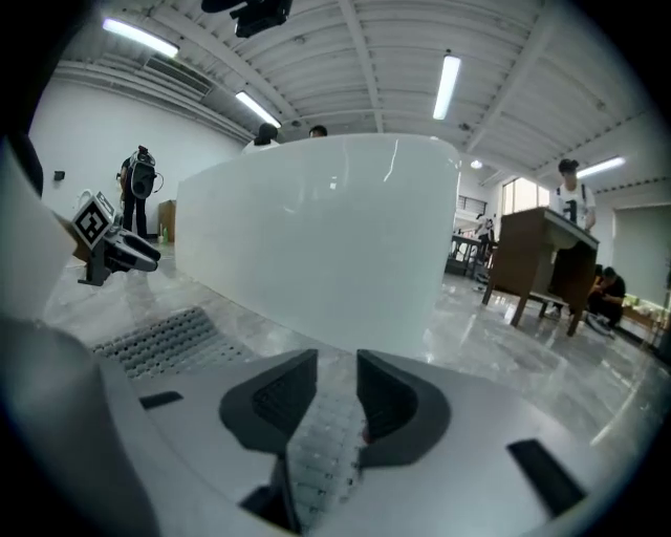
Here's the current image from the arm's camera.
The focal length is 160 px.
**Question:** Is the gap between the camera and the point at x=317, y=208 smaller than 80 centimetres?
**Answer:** yep

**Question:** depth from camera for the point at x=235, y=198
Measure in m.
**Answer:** 0.452 metres

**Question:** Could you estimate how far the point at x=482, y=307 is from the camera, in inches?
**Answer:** 37.2 inches

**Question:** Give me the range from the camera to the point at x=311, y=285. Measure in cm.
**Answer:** 40.1 centimetres

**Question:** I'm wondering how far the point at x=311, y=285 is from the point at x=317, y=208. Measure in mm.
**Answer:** 193 millimetres

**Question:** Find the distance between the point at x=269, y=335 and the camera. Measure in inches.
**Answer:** 16.7 inches

